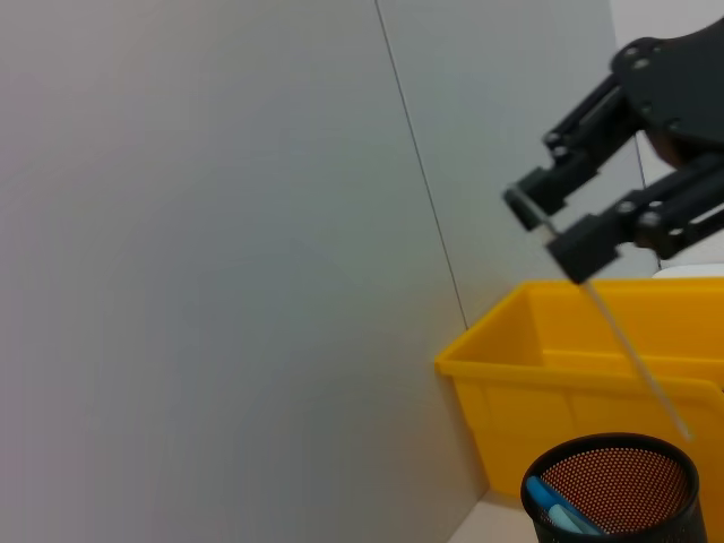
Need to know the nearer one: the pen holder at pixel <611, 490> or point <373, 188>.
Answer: pen holder at pixel <611, 490>
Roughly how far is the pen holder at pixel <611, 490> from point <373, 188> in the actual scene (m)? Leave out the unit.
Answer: 0.222
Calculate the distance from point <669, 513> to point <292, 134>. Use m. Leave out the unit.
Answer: 0.277
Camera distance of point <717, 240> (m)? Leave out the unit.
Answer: 0.784
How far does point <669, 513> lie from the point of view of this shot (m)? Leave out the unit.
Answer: 0.343
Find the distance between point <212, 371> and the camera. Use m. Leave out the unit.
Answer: 0.345
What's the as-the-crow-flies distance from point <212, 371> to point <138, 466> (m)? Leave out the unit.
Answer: 0.056
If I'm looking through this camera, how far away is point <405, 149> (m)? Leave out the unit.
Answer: 0.465
